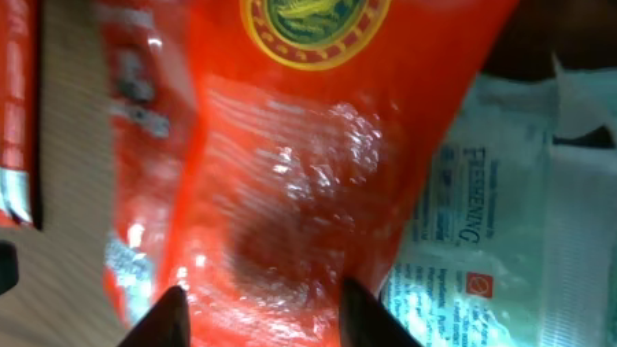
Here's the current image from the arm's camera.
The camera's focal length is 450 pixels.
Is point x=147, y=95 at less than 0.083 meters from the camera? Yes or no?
No
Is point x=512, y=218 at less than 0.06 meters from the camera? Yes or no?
No
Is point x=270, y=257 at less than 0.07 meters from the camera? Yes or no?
No
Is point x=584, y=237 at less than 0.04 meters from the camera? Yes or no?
No
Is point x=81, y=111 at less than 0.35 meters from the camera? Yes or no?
Yes
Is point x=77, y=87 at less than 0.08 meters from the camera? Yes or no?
No
